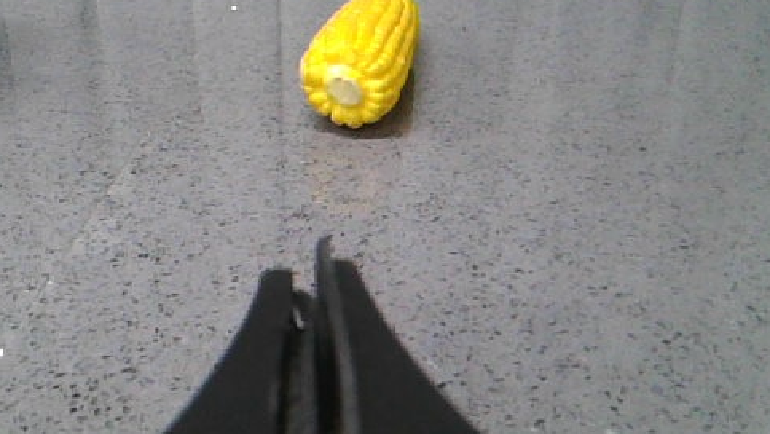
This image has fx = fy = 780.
Q: how far in front of the tool tip is the corn, along the approach
A: 26.0 cm
B: 16.1 cm
A: A: 26.0 cm
Q: Lateral offset, tool tip to the corn?
A: left 2.7 cm
B: right 2.7 cm
A: B: right 2.7 cm
